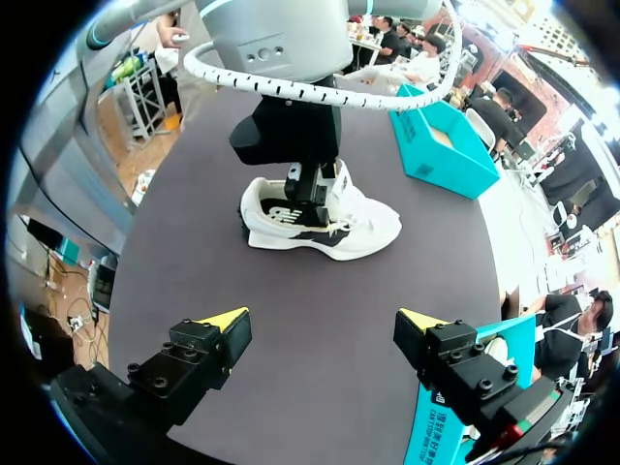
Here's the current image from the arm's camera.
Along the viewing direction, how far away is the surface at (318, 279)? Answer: It's about 34.8 centimeters away.
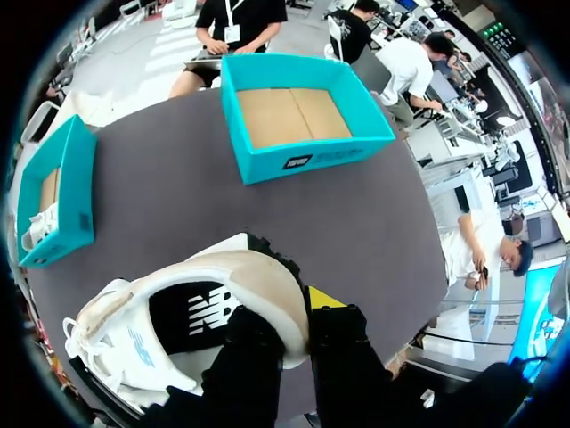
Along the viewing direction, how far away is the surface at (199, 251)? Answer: It's about 33.5 centimeters away.
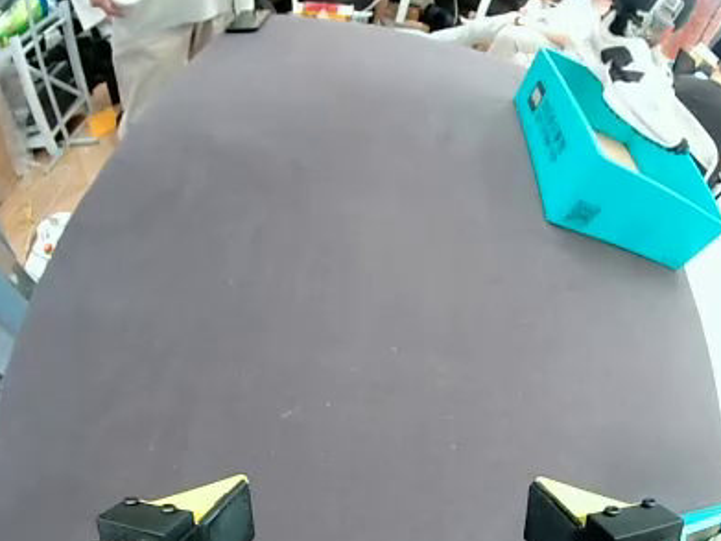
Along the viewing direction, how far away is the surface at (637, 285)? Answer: It's about 48.1 centimeters away.
